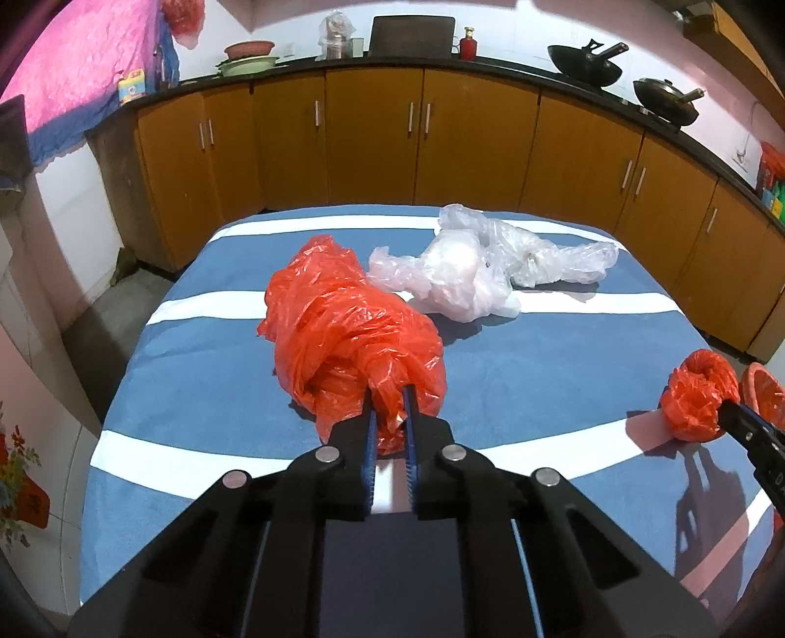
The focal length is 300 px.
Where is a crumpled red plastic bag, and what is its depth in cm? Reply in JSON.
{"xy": [343, 334], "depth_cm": 12.2}
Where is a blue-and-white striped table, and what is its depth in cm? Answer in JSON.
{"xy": [221, 392], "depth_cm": 15.7}
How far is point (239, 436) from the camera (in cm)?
13.9
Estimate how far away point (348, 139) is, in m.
0.994
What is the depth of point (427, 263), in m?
0.163
